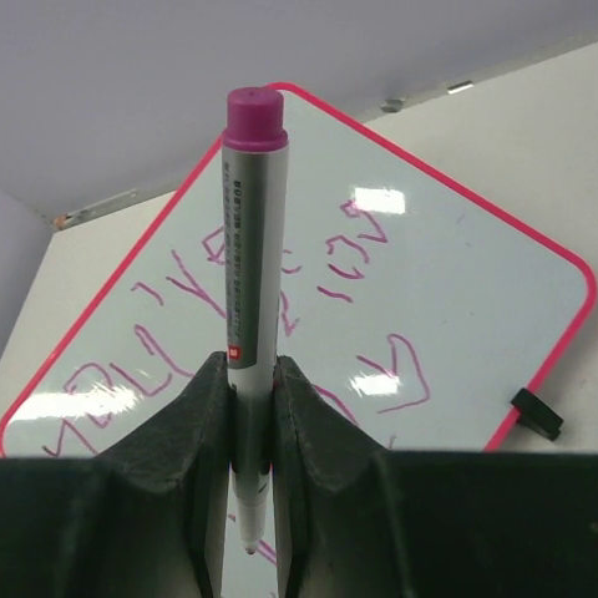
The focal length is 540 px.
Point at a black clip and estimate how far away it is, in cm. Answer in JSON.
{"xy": [538, 417], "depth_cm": 33.1}
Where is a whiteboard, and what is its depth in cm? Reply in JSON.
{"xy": [435, 302], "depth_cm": 35.8}
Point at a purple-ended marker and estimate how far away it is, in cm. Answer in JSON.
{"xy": [256, 136], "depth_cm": 8.1}
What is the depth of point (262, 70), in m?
0.62
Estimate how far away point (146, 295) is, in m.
0.39
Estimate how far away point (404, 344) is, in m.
0.36
